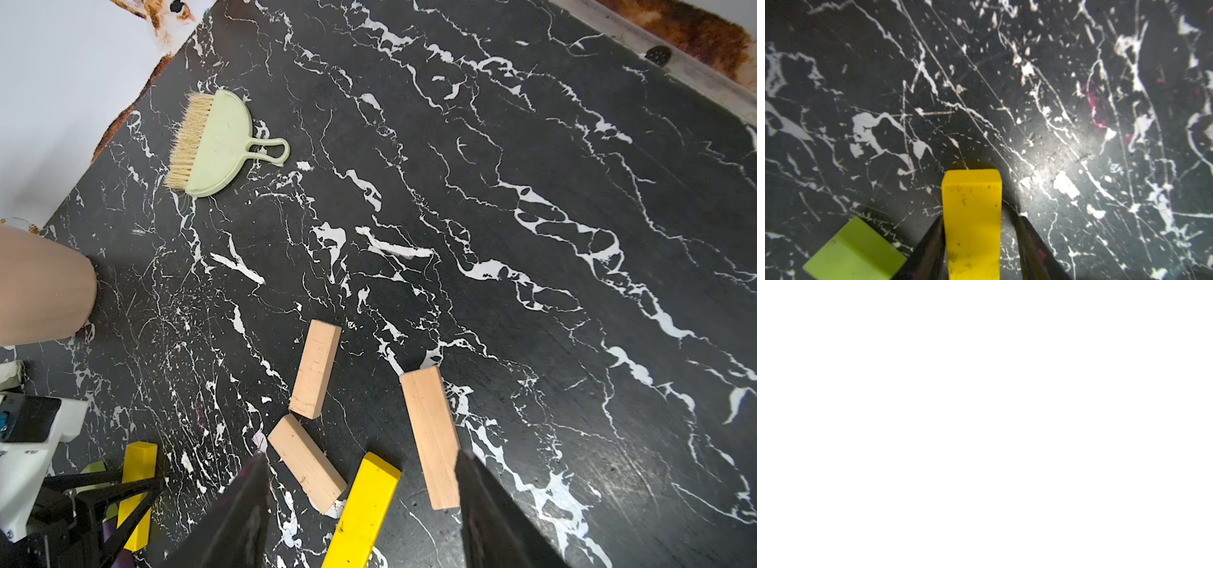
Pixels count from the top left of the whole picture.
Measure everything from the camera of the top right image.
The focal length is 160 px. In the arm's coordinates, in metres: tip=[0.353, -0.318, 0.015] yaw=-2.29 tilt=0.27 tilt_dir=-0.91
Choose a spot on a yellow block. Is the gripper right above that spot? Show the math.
Yellow block: pixel (971, 218)
Going straight down, the gripper lands at: (984, 225)
Gap right in the image ≈ -0.008 m
Gap up in the image ≈ 0.015 m
Image right, in the arm's axes = (cos(yaw), sin(yaw)) = (cos(-2.29), sin(-2.29)) = (-0.659, -0.752)
Image up, in the arm's axes = (-sin(yaw), cos(yaw)) = (0.752, -0.659)
Move = gap right * image right + gap up * image up = -0.008 * (-0.659, -0.752) + 0.015 * (0.752, -0.659) = (0.017, -0.004) m
New position = tip + move = (0.353, -0.318) + (0.017, -0.004) = (0.370, -0.322) m
Length of the move = sqrt(0.017^2 + (-0.004)^2) = 0.017 m
Lined up (within 0.02 m)? 0.017 < 0.02, so yes
